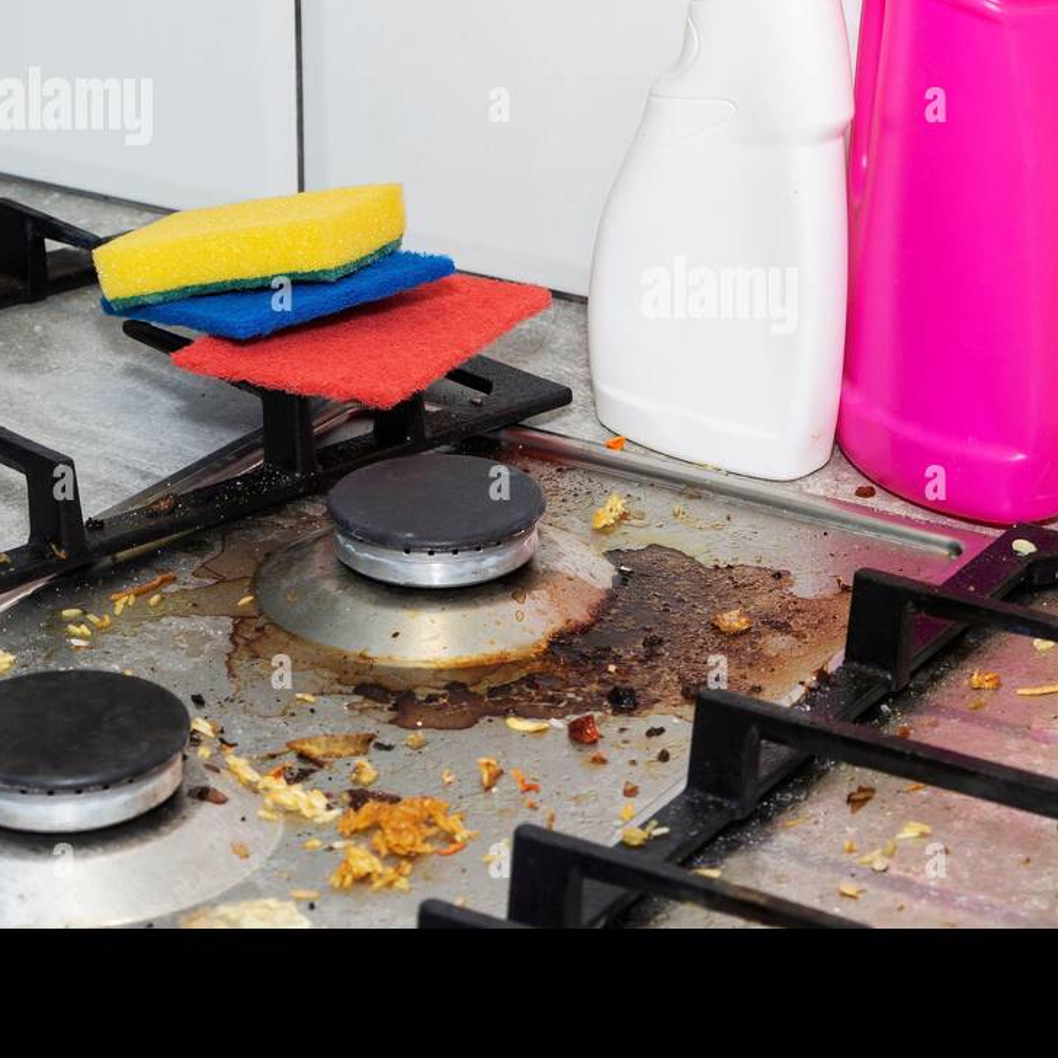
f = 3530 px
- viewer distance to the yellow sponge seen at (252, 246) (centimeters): 124
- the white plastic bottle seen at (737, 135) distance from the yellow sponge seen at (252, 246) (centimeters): 18
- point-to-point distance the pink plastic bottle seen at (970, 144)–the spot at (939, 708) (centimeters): 21
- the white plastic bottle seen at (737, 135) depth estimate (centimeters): 127
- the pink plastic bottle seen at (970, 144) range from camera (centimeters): 123
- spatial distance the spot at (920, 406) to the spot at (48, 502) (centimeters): 31
